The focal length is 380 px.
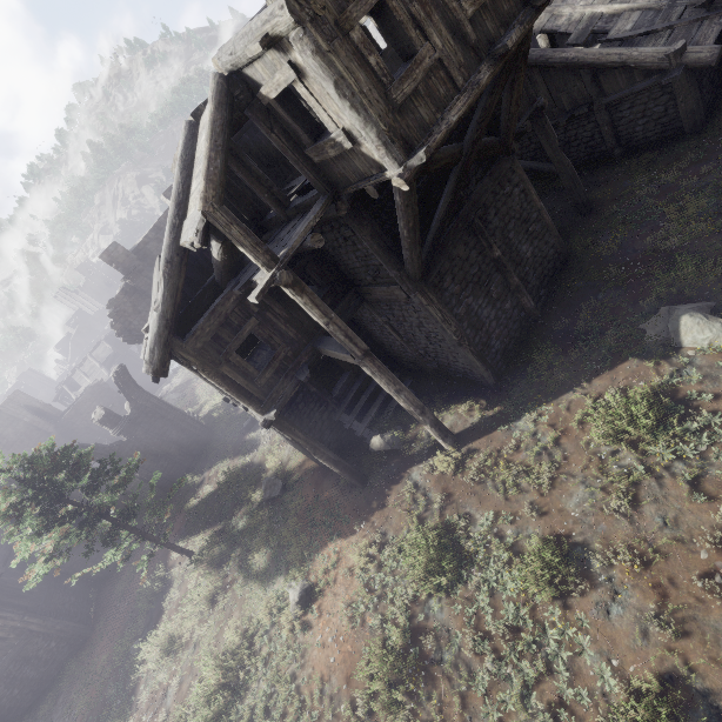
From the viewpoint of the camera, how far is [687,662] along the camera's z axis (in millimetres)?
5605

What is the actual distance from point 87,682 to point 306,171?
72.3ft

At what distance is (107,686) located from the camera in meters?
15.3

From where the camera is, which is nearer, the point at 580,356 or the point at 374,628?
the point at 374,628

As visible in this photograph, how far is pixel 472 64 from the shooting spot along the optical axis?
677 cm

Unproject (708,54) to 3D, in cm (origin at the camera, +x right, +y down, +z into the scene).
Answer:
(1025, -904, 1086)

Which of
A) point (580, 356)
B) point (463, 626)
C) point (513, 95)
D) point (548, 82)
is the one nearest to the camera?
point (463, 626)

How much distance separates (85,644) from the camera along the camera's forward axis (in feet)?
61.1

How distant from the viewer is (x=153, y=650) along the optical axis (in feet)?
46.0

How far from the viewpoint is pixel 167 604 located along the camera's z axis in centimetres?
1612

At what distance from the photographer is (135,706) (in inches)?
529

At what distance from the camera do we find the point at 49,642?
18179 mm

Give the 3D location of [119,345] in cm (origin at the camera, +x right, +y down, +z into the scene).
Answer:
(-3253, -215, 5100)

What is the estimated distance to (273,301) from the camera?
10.2 meters

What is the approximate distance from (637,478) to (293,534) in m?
10.6

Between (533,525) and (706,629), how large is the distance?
305 centimetres

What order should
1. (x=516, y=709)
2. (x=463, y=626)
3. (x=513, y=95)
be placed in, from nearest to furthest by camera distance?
(x=516, y=709) < (x=463, y=626) < (x=513, y=95)

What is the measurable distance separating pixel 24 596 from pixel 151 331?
19.4 m

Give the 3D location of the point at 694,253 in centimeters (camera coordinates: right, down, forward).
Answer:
(855, -276, 952)

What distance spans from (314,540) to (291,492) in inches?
119

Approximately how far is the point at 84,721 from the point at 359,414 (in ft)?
52.1

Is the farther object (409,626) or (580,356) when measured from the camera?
(580,356)

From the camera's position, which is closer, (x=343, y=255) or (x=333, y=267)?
(x=343, y=255)
